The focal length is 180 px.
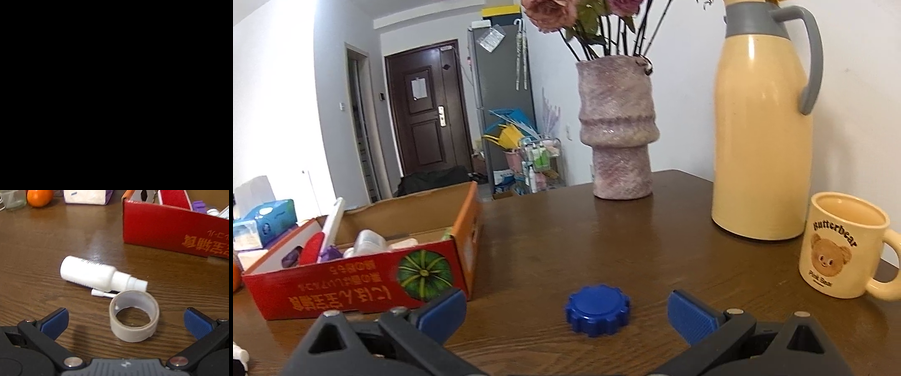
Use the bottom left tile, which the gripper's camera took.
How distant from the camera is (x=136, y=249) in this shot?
25.7cm

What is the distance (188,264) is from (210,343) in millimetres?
180

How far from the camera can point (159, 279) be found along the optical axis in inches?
8.48

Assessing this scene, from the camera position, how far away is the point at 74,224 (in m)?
0.308

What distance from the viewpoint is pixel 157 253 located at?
0.818 ft

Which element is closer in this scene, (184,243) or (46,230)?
(184,243)

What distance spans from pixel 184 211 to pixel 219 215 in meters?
0.120

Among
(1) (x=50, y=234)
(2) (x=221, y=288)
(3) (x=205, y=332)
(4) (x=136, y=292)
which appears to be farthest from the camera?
(1) (x=50, y=234)

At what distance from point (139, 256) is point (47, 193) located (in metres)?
0.269

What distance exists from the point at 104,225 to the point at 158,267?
0.440ft

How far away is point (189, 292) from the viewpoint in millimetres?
201

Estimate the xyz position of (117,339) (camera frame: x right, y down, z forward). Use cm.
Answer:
(0.2, 5.3, 16.4)

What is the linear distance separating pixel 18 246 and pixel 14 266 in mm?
51

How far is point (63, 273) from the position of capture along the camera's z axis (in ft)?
0.647

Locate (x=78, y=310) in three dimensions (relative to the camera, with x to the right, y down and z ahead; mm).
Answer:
(-37, 29, 186)

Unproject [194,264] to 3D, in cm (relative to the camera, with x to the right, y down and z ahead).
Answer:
(11.1, -2.5, 23.3)

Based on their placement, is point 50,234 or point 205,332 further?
point 50,234

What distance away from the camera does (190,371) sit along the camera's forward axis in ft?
0.194

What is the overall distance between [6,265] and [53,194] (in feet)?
0.749

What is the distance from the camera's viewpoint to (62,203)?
38.1 cm

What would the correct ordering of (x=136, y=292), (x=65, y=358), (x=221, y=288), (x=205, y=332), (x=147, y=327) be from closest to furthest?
(x=65, y=358) → (x=205, y=332) → (x=147, y=327) → (x=136, y=292) → (x=221, y=288)

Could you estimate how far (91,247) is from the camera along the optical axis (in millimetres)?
260

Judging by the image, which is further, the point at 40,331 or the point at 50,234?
the point at 50,234
